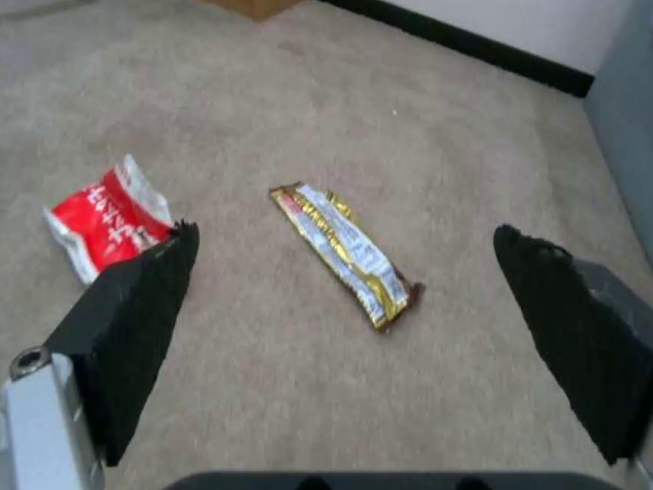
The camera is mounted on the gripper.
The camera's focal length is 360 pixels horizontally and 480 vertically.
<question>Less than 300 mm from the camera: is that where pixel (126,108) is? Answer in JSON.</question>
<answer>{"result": false}</answer>
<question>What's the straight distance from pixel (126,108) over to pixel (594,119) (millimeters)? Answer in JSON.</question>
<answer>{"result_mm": 972}</answer>
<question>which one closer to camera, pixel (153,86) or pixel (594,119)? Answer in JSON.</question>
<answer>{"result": "pixel (153,86)"}</answer>
